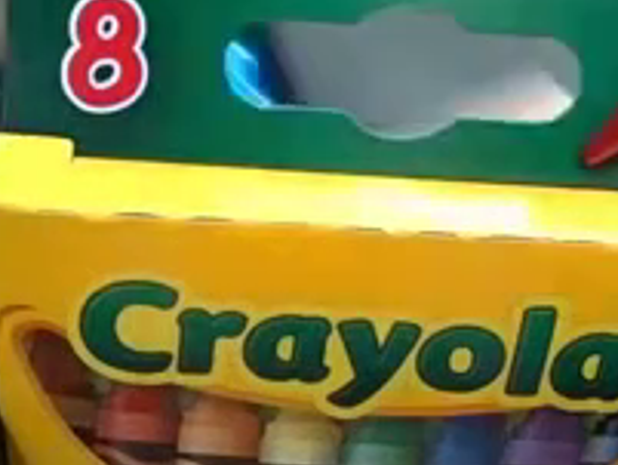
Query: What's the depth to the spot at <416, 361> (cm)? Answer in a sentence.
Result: Measured from the camera, the spot at <416, 361> is 9.3 cm away.
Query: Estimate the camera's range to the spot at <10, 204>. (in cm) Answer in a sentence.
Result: The range from the camera to the spot at <10, 204> is 8.1 cm.
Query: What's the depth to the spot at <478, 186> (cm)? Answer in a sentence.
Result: The camera is separated from the spot at <478, 186> by 9.1 cm.
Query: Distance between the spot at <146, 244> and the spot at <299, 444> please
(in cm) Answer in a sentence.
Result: The Euclidean distance from the spot at <146, 244> to the spot at <299, 444> measures 2.7 cm.
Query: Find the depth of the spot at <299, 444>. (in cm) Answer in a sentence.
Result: The spot at <299, 444> sits 9.8 cm from the camera.
